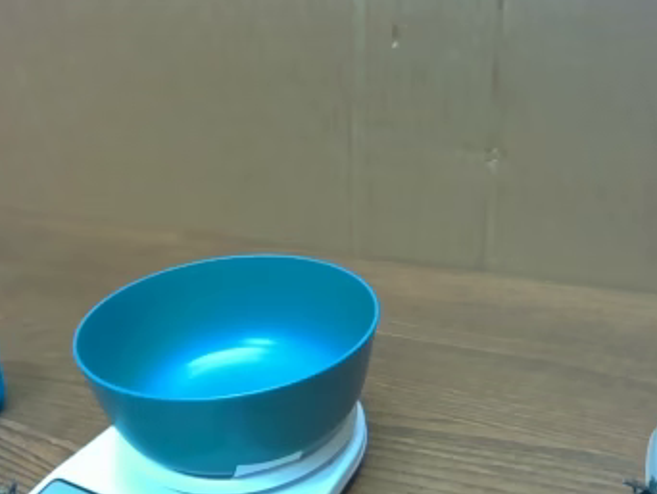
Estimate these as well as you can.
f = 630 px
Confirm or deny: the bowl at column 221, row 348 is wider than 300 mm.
no
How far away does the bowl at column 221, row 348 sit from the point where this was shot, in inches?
16.6 in
